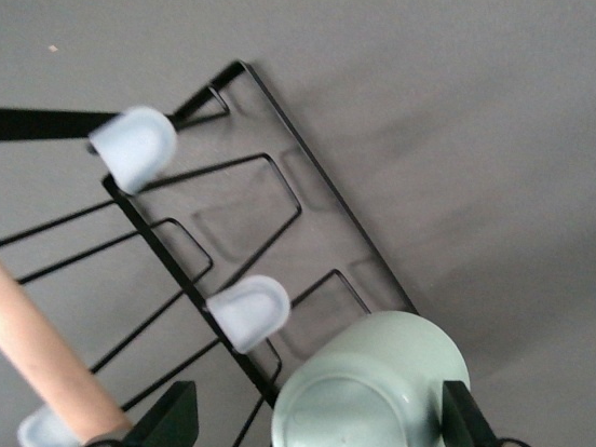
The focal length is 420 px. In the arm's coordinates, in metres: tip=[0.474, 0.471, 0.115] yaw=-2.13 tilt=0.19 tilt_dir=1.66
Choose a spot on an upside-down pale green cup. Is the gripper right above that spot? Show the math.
Upside-down pale green cup: pixel (369, 420)
Going straight down, the gripper lands at: (311, 400)
Offset right in the picture ≈ 0.024 m
Offset up in the picture ≈ 0.005 m, ignoring height (the point only appears below the landing spot because of the viewpoint)
Picture right, in the arm's axes = (cos(yaw), sin(yaw)) = (cos(-2.13), sin(-2.13)) = (-0.531, -0.848)
Picture up, in the arm's axes = (-sin(yaw), cos(yaw)) = (0.848, -0.531)
Move = offset right × picture right + offset up × picture up = 0.024 × (-0.531, -0.848) + 0.005 × (0.848, -0.531) = (-0.009, -0.023) m
Goal = tip + move = (0.474, 0.471) + (-0.009, -0.023) = (0.465, 0.448) m
Length of the move = √((-0.009)² + (-0.023)²) = 0.025 m
Lined up (within 0.02 m)? 0.025 ≥ 0.02, so no
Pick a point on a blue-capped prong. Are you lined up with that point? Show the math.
Blue-capped prong: pixel (251, 310)
Going straight down, the gripper lands at: (311, 400)
Offset right in the picture ≈ -0.014 m
Offset up in the picture ≈ 0.045 m
Picture right, in the arm's axes = (cos(yaw), sin(yaw)) = (cos(-2.13), sin(-2.13)) = (-0.531, -0.848)
Picture up, in the arm's axes = (-sin(yaw), cos(yaw)) = (0.848, -0.531)
Move = offset right × picture right + offset up × picture up = -0.014 × (-0.531, -0.848) + 0.045 × (0.848, -0.531) = (0.046, -0.012) m
Goal = tip + move = (0.474, 0.471) + (0.046, -0.012) = (0.520, 0.459) m
Length of the move = √(0.046² + (-0.012)²) = 0.048 m
Lined up (within 0.02 m)? 0.048 ≥ 0.02, so no
